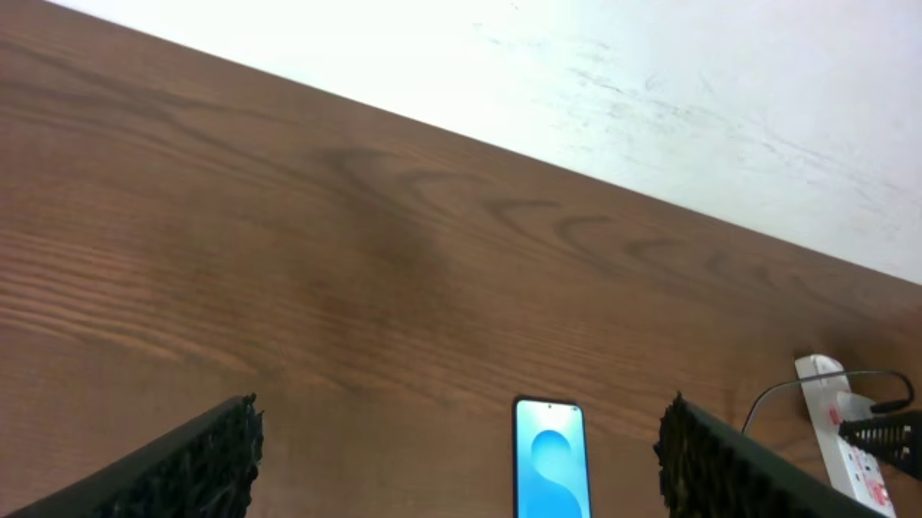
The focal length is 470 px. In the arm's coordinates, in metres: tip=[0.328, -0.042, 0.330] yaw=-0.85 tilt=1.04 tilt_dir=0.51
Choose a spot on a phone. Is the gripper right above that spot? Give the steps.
Phone: at (552, 458)
Where the gripper would land: (315, 510)
Gap right in the image ~ 0.209 m
Gap up in the image ~ 0.050 m
Image right, in the arm's axes = (cos(yaw), sin(yaw)) = (cos(-0.85), sin(-0.85)) = (0.660, -0.751)
Image up, in the arm's axes = (-sin(yaw), cos(yaw)) = (0.751, 0.660)
Move = gap right * image right + gap up * image up = 0.209 * (0.660, -0.751) + 0.050 * (0.751, 0.660) = (0.175, -0.124) m
Target = tip + move = (0.328, -0.042) + (0.175, -0.124) = (0.503, -0.166) m
Length of the move = sqrt(0.175**2 + (-0.124)**2) = 0.214 m
Lined up (within 0.02 m)? 0.214 >= 0.02, so no
